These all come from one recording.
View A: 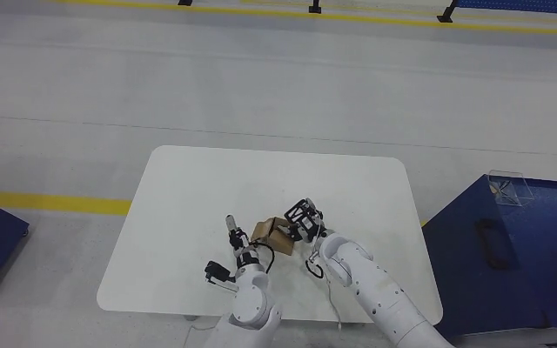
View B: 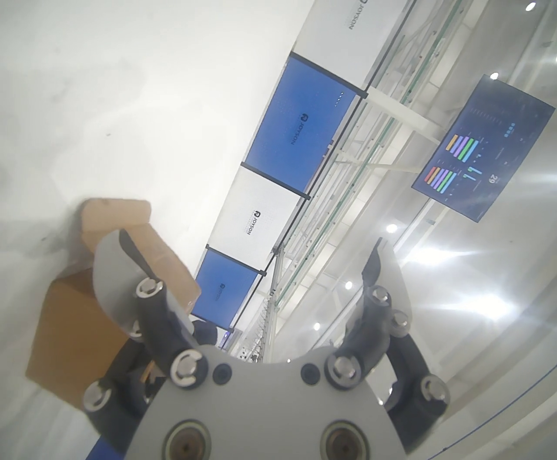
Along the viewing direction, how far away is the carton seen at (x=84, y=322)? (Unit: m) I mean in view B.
0.12
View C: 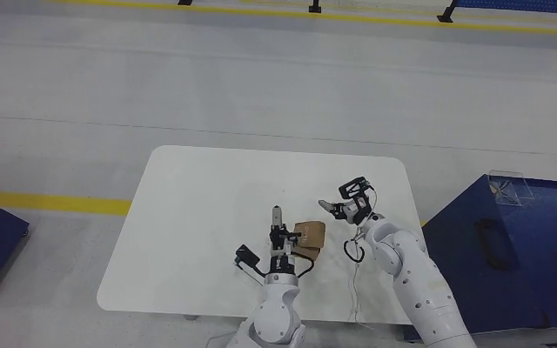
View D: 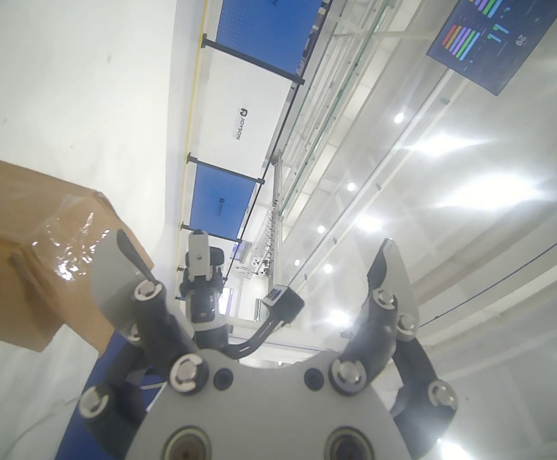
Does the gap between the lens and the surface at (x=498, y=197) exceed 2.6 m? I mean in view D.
Yes.
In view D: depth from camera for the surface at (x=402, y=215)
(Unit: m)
4.75
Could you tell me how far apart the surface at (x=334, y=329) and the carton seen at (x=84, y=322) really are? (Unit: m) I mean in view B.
5.90
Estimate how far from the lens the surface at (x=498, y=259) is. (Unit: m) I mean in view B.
3.11
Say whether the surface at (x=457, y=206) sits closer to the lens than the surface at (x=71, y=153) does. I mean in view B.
No.
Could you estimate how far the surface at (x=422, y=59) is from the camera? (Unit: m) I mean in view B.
3.38
